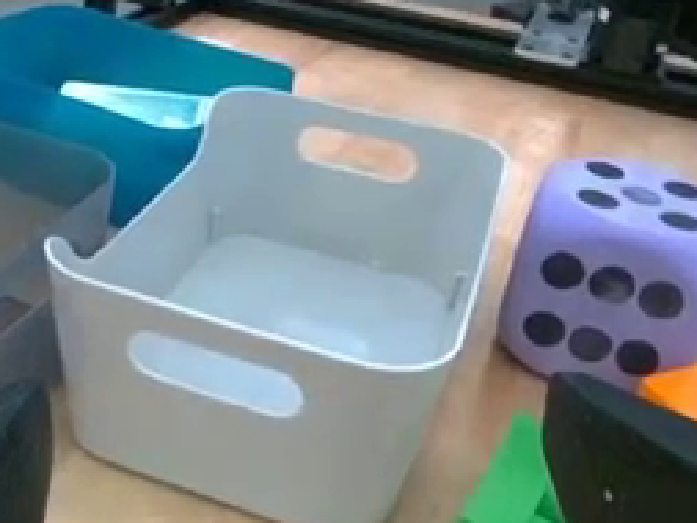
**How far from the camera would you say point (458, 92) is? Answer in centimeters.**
71.5 centimeters, roughly.

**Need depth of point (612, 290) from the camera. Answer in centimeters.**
The depth is 38.4 centimeters.

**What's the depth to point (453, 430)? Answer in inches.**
14.5 inches or so.

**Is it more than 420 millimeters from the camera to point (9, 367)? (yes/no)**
No

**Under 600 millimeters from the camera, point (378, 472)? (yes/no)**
Yes

